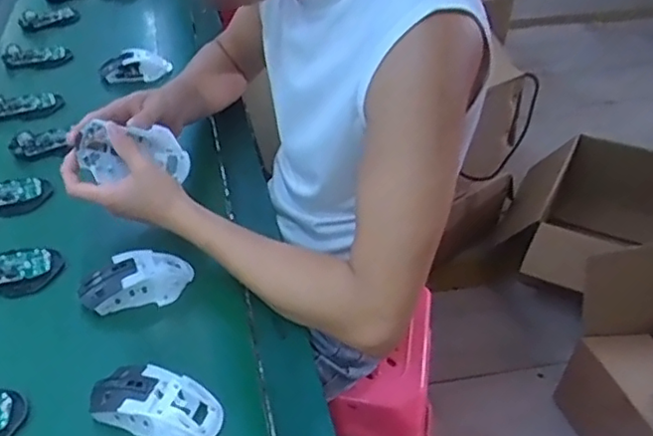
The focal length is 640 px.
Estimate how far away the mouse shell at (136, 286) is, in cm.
68.2
